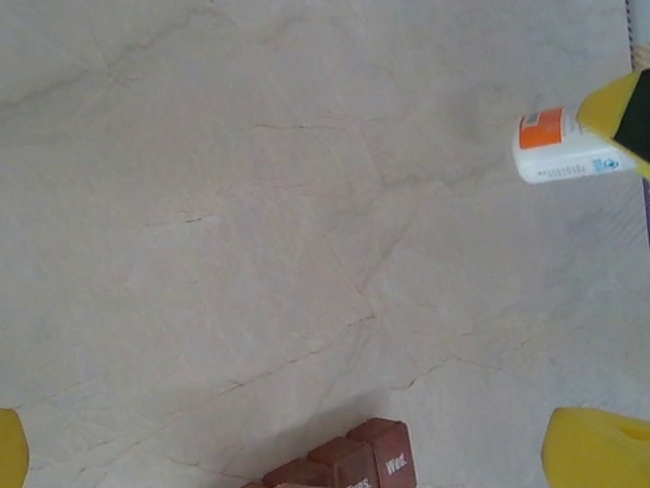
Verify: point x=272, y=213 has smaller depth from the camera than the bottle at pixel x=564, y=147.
yes

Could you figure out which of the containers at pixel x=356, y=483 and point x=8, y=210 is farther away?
containers at pixel x=356, y=483

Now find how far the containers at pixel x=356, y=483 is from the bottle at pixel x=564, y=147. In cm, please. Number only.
22.9

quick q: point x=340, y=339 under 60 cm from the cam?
yes

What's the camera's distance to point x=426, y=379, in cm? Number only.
33.5

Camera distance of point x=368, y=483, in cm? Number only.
25.9

